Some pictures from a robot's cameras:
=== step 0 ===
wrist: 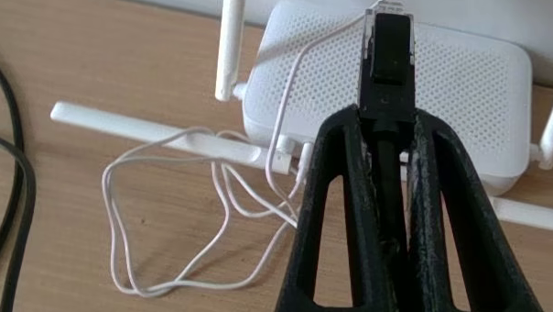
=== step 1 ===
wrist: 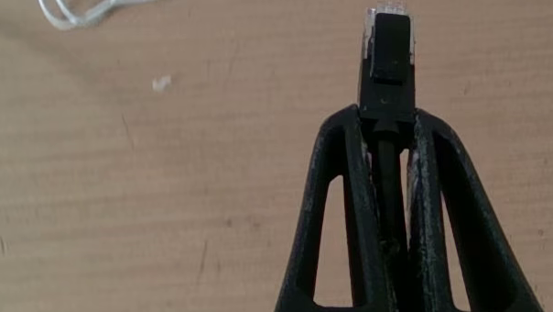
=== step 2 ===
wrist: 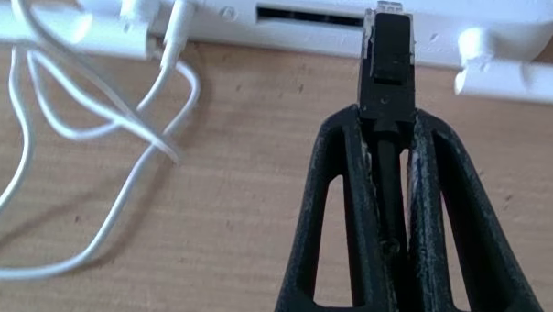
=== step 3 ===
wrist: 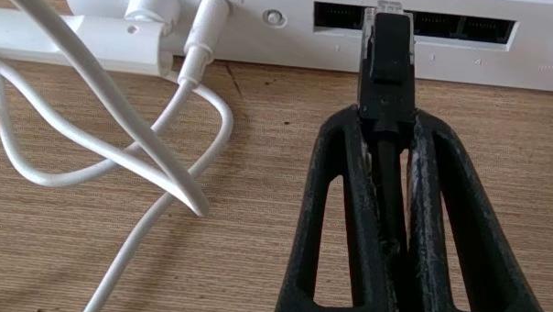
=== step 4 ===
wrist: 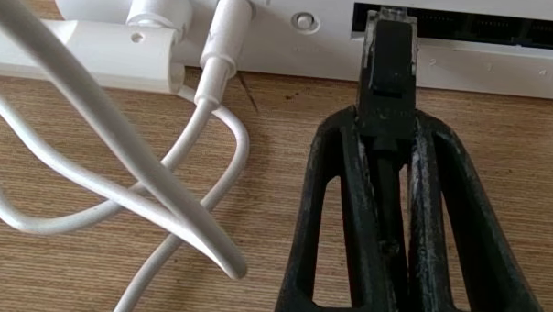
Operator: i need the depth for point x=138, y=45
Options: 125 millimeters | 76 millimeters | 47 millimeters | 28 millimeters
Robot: 125 millimeters
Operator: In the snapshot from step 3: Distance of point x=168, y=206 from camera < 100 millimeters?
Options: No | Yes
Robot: No
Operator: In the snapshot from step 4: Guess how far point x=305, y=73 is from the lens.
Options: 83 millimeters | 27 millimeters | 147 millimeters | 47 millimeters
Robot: 147 millimeters
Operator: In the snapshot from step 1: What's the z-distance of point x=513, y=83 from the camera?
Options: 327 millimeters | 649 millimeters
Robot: 327 millimeters
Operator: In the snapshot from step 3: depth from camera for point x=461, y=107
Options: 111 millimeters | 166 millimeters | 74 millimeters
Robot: 166 millimeters
